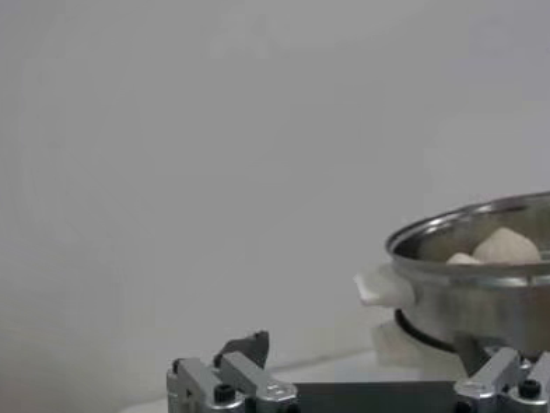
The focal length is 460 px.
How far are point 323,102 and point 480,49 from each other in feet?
0.828

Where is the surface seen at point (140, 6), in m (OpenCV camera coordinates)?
(-0.181, -0.275, 0.678)

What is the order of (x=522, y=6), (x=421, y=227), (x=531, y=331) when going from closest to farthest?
(x=531, y=331), (x=421, y=227), (x=522, y=6)

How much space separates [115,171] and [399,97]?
1.412 feet

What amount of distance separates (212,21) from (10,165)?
0.349 m

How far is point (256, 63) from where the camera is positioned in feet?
2.237

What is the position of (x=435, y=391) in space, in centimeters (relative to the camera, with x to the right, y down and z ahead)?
(5.7, 6.6, 15.5)

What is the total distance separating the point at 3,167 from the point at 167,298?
29.2 centimetres

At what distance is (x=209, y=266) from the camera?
71.4cm

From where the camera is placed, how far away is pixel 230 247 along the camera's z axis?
710 millimetres

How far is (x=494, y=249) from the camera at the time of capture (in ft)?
1.513

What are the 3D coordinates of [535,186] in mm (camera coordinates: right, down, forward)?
(418, -33, 690)

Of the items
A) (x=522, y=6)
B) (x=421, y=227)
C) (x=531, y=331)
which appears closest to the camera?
(x=531, y=331)

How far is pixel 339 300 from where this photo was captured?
714 mm

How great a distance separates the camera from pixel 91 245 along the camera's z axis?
2.343 ft

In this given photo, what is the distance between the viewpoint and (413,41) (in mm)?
672

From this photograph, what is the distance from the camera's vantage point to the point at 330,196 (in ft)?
2.295

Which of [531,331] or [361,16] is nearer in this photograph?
[531,331]

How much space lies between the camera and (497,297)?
300 millimetres

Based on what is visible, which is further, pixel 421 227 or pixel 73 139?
pixel 73 139

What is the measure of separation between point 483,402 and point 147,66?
2.145 feet

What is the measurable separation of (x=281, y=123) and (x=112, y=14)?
27.2 cm
